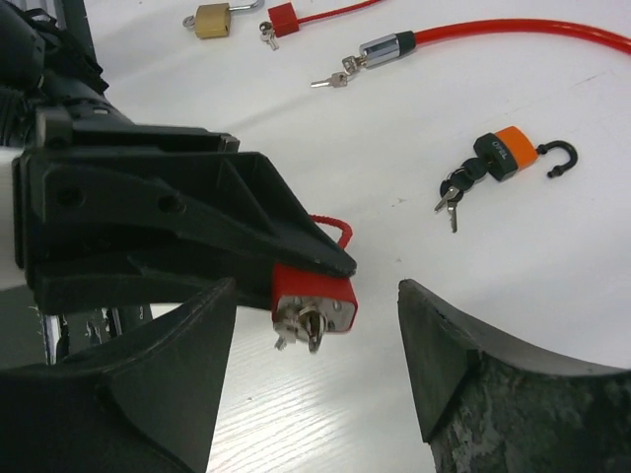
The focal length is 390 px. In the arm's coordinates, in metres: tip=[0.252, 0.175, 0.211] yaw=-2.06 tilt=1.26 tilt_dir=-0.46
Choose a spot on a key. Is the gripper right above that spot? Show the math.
Key: pixel (268, 36)
Spot straight below the gripper: (318, 292)
Error right in the picture ≈ -0.084 m
Error up in the picture ≈ 0.373 m
Picture right, in the arm's axes = (cos(yaw), sin(yaw)) = (cos(-2.06), sin(-2.06)) = (-0.470, -0.883)
Picture up, in the arm's axes = (-sin(yaw), cos(yaw)) = (0.883, -0.470)
Move = error right * picture right + error up * picture up = -0.084 * (-0.470, -0.883) + 0.373 * (0.883, -0.470) = (0.369, -0.101) m
Target = tip + move = (0.252, 0.175) + (0.369, -0.101) = (0.621, 0.074) m
Length of the move = sqrt(0.369^2 + (-0.101)^2) = 0.383 m
Lined up (within 0.02 m)? 0.383 >= 0.02, so no
